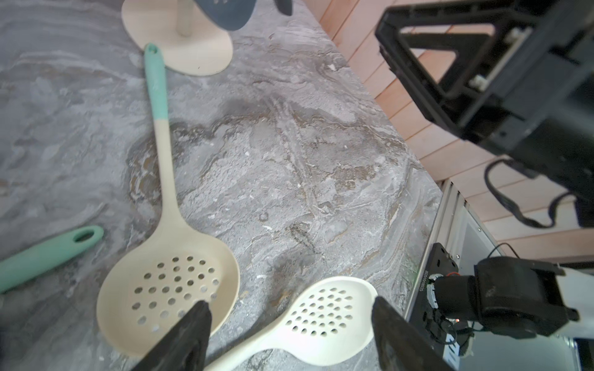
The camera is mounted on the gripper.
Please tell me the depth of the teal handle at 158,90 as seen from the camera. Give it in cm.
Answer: 23.6 cm.
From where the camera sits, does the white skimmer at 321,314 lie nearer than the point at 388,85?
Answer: Yes.
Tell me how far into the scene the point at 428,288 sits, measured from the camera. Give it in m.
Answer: 0.352 m.
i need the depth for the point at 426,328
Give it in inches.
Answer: 12.9 in.
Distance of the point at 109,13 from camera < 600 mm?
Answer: Yes.
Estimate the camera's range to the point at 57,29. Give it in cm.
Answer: 22.2 cm.
